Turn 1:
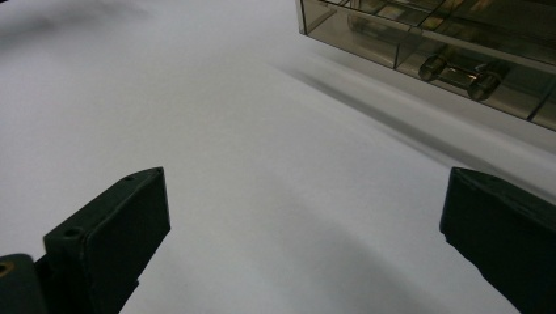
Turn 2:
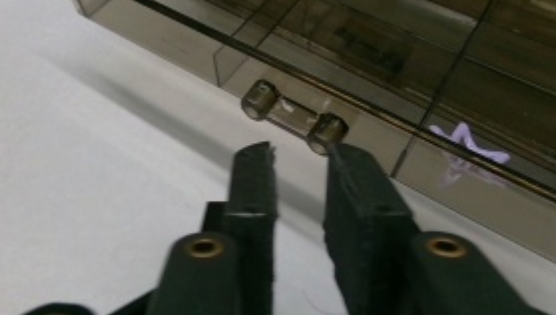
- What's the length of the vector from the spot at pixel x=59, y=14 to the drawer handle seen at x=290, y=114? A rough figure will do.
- 17 centimeters.
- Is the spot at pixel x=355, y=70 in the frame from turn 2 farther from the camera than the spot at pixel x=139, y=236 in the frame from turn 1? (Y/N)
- Y.
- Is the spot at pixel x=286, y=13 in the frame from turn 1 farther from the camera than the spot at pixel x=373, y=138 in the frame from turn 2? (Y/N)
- Y.
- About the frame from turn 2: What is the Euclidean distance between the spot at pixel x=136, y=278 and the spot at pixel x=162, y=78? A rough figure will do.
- 10 centimeters.
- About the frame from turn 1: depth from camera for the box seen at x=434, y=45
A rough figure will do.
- 15 centimeters.
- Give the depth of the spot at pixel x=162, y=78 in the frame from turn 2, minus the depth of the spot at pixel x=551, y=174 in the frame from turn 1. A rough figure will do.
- 6 centimeters.
